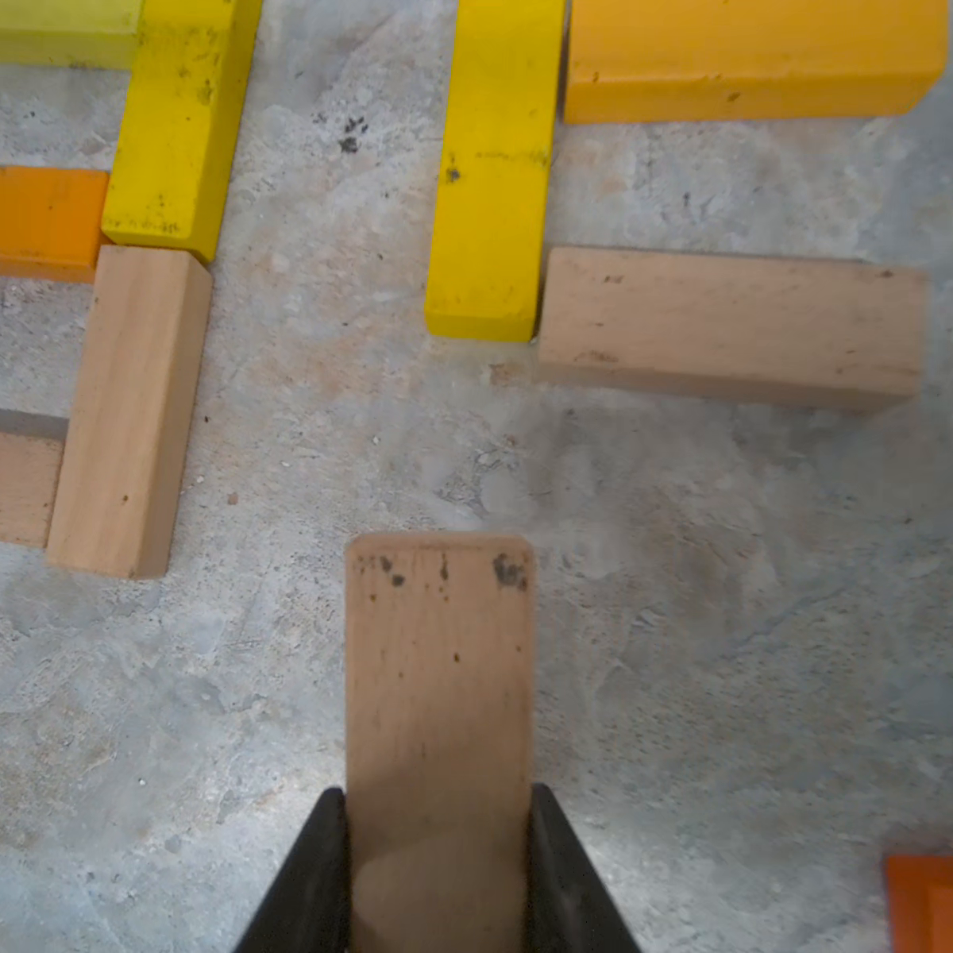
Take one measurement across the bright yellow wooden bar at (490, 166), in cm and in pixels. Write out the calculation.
Actual size ≈ 2.9 cm
Edge pixels: (441, 162), (548, 172)
Size in the image = √((548 - 441)² + (172 - 162)²) = 107 px
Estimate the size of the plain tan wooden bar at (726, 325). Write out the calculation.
Actual size ≈ 9.1 cm
Edge pixels: (543, 312), (924, 341)
Size in the image = √((924 - 543)² + (341 - 312)²) = 382 px
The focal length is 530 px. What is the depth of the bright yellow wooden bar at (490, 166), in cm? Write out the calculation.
Distance from the camera = focal length · actual size / size in the image = 530 · 2.9 / 107 = 14.4 cm
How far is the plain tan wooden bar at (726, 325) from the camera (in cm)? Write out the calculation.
Distance from the camera = focal length · actual size / size in the image = 530 · 9.1 / 382 = 12.6 cm
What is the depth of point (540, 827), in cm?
8.1
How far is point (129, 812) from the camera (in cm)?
16.1
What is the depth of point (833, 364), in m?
0.130
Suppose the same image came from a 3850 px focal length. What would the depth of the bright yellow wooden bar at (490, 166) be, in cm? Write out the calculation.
Distance from the camera = focal length · actual size / size in the image = 3850 · 2.9 / 107 = 104.3 cm
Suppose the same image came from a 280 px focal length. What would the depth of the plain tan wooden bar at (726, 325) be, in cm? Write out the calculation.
Distance from the camera = focal length · actual size / size in the image = 280 · 9.1 / 382 = 6.7 cm
